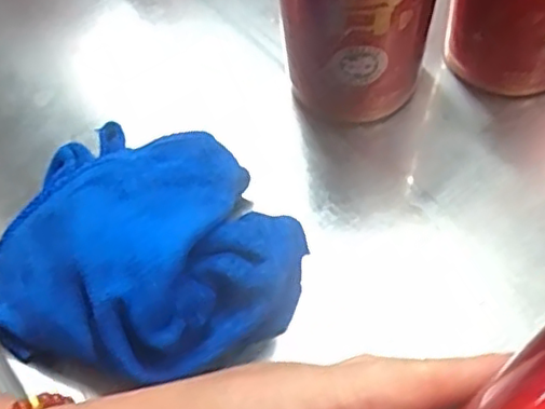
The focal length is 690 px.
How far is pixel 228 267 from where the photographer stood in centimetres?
29.9

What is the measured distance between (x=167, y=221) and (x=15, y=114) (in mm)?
157

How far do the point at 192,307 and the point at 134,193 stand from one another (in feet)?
0.191

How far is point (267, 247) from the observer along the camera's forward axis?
0.307m

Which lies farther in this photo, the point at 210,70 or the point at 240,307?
the point at 210,70

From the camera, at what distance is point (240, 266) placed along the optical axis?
11.84 inches

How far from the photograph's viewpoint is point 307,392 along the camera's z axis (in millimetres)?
207

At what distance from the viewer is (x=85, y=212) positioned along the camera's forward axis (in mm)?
307

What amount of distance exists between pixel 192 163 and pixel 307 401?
0.152m

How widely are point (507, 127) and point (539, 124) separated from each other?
0.86 inches

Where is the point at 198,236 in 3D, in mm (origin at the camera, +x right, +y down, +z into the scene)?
(-32, 14, 298)

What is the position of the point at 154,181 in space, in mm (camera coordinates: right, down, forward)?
(-53, -10, 312)

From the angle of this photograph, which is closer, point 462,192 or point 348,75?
point 348,75

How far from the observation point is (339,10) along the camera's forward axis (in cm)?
30.5

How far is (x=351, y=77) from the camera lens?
0.344 m

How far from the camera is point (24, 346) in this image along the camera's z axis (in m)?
0.316

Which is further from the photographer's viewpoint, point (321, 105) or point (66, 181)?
point (321, 105)

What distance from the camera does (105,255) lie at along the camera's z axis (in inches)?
11.41

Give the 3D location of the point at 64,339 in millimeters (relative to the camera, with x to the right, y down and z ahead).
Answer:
(-91, 59, 304)

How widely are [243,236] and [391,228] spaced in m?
0.257

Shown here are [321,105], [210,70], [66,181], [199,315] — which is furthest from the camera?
[210,70]

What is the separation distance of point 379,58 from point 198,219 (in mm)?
120

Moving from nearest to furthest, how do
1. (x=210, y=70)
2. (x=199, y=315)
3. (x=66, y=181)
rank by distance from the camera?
(x=199, y=315) → (x=66, y=181) → (x=210, y=70)
